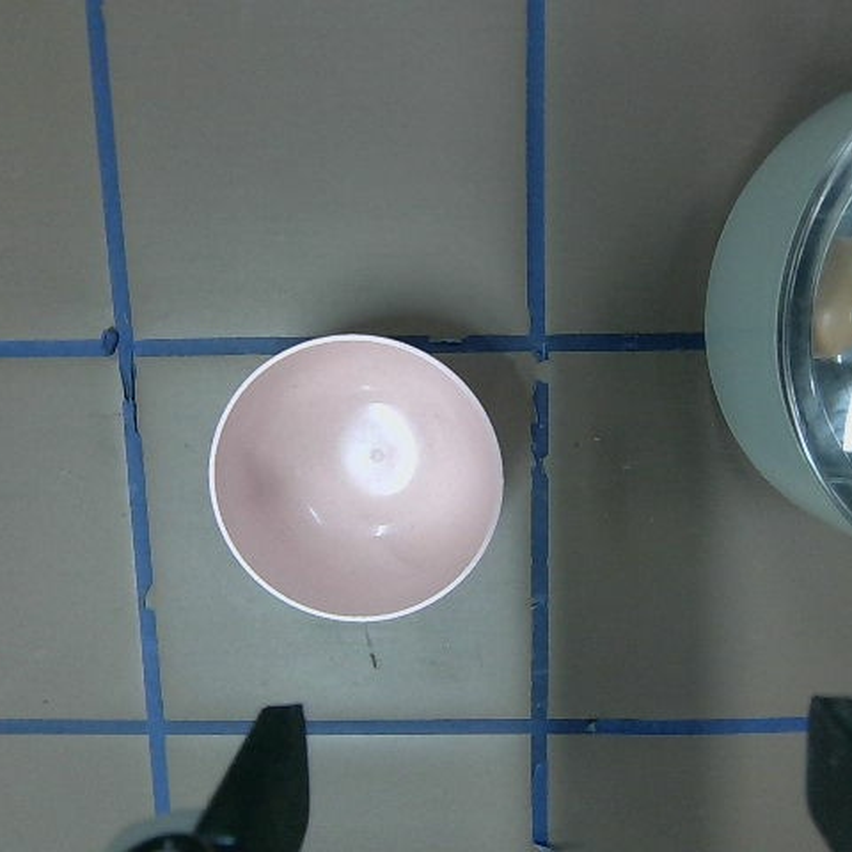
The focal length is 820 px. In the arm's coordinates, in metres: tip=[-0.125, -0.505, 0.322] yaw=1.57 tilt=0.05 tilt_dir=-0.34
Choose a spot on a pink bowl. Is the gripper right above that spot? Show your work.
Pink bowl: at (354, 471)
Going straight down, the gripper lands at: (519, 441)
Error right in the image ≈ -0.095 m
Error up in the image ≈ -0.016 m
Image right, in the arm's axes = (cos(yaw), sin(yaw)) = (cos(1.57), sin(1.57)) = (0.001, 1.000)
Image up, in the arm's axes = (-sin(yaw), cos(yaw)) = (-1.000, 0.001)
Move = error right · image right + error up · image up = -0.095 · (0.001, 1.000) + (-0.016) · (-1.000, 0.001) = (0.016, -0.095) m
New position = tip + move = (-0.125, -0.505) + (0.016, -0.095) = (-0.109, -0.600) m
Length of the move = √(0.016² + (-0.095)²) = 0.096 m
Lined up (within 0.02 m)? 0.096 ≥ 0.02, so no
